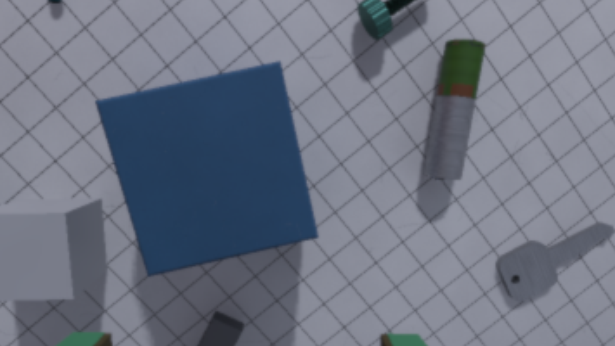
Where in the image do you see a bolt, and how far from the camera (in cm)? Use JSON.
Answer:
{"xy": [381, 12], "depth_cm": 14.9}

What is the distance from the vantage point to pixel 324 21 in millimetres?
162

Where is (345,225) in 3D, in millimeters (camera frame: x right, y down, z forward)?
(15, 22, 170)

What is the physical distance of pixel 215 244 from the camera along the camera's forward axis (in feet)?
0.38

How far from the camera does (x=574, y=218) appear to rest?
178 mm

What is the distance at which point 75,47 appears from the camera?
0.15m

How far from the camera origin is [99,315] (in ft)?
0.54

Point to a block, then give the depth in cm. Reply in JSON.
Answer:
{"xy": [210, 168], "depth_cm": 11.4}

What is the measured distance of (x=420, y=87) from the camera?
6.58 inches

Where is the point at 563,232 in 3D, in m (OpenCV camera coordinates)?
(0.108, 0.026, 0.178)

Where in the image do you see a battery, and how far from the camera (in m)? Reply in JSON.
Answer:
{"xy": [454, 108], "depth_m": 0.155}

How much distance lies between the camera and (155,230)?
0.12m

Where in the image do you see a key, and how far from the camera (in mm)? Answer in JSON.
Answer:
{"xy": [544, 262], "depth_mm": 175}

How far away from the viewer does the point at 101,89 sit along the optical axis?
6.20 inches
